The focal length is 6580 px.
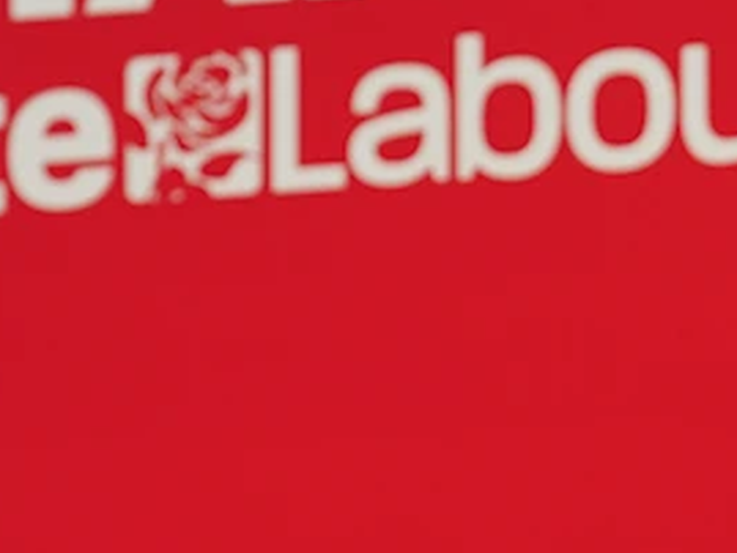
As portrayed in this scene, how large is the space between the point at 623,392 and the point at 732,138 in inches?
12.3

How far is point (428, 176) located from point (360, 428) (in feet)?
0.99

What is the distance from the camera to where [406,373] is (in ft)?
24.6

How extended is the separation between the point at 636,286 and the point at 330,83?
528 mm

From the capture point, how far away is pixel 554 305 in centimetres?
738

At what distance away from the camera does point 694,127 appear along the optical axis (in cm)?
734

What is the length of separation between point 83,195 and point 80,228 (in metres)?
0.04

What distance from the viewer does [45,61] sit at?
791 centimetres

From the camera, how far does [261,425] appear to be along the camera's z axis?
24.9ft

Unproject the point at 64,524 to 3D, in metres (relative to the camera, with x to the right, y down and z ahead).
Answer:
(-0.36, 0.29, 7.73)

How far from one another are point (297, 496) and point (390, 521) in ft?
0.45

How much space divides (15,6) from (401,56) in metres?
0.61

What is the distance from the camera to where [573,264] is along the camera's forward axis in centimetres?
738

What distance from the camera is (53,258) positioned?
7841mm

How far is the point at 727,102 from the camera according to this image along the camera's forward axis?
732 cm

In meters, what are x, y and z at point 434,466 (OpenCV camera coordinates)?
(0.07, 0.22, 7.47)

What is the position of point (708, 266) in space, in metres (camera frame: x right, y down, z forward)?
(0.38, -0.01, 7.27)

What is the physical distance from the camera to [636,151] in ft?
24.2
